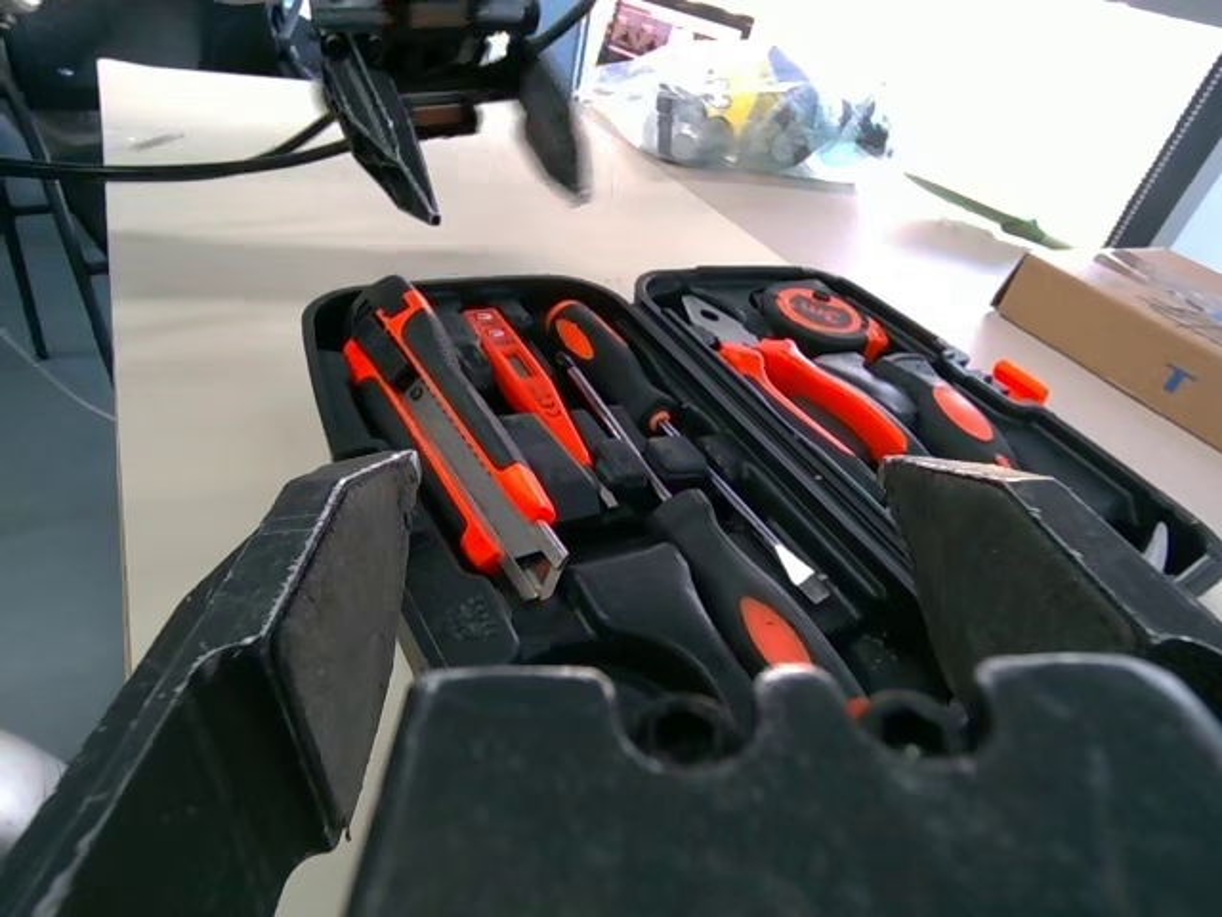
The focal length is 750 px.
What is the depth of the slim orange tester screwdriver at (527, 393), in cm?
27.7
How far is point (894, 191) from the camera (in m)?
0.706
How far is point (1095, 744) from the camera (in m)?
0.047
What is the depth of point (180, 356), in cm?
28.6
